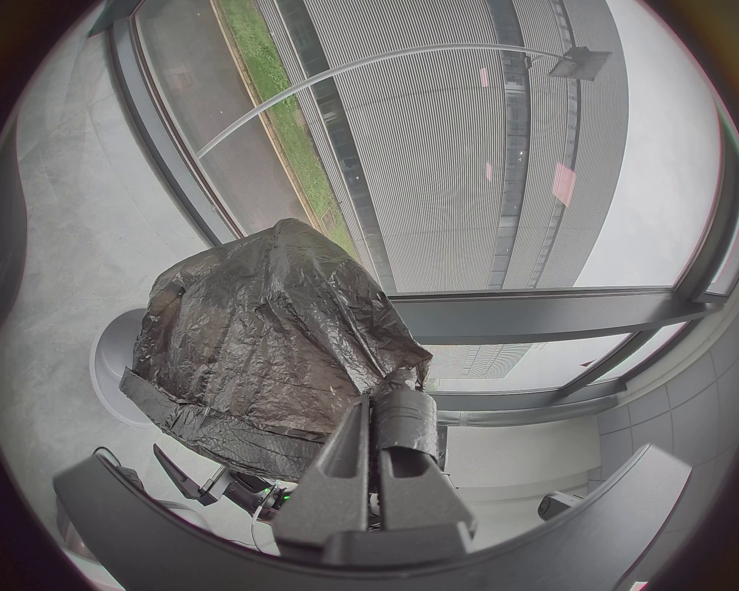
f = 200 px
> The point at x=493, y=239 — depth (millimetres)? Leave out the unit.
477
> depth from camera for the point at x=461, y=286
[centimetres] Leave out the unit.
64
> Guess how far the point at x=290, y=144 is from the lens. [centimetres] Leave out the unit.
37
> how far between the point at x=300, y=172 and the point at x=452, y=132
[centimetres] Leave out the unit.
36
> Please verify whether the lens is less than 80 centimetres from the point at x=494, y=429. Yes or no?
No.
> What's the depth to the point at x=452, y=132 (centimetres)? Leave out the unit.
31
